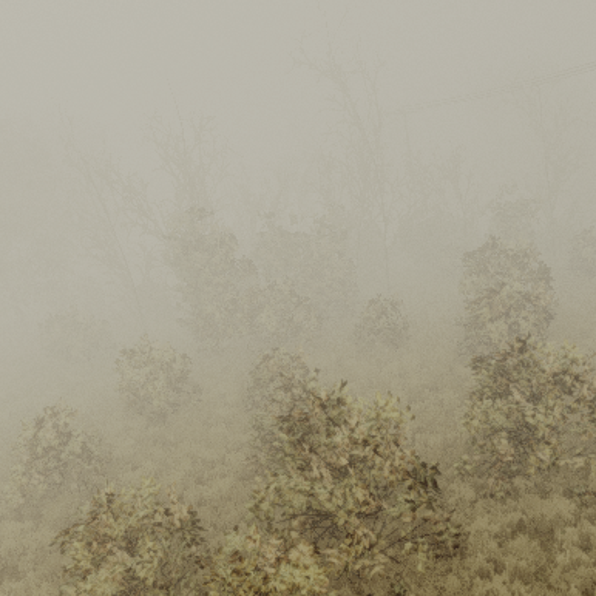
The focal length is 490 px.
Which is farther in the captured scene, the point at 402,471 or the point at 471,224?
the point at 471,224

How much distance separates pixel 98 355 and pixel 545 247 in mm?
29409

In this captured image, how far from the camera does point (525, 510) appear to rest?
8.47 metres

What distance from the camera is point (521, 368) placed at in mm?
9255

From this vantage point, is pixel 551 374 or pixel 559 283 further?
pixel 559 283

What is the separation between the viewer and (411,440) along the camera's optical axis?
11.3 metres

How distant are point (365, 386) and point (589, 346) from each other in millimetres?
6957

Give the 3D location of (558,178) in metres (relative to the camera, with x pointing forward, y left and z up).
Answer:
(28.65, -15.05, 6.90)

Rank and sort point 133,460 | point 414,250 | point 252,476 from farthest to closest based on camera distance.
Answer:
1. point 414,250
2. point 133,460
3. point 252,476

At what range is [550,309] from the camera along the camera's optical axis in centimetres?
1838

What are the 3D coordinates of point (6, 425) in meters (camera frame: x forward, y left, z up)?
(16.44, 9.71, -4.26)

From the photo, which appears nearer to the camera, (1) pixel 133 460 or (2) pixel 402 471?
(2) pixel 402 471

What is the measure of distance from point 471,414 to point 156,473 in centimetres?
775

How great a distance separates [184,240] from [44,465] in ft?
38.9

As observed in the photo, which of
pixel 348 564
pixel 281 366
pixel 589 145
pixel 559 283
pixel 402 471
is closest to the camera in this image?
pixel 348 564

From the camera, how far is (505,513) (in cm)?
864

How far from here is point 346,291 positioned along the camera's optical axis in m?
24.6

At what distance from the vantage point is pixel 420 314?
2174 centimetres

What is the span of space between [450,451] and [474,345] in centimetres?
524
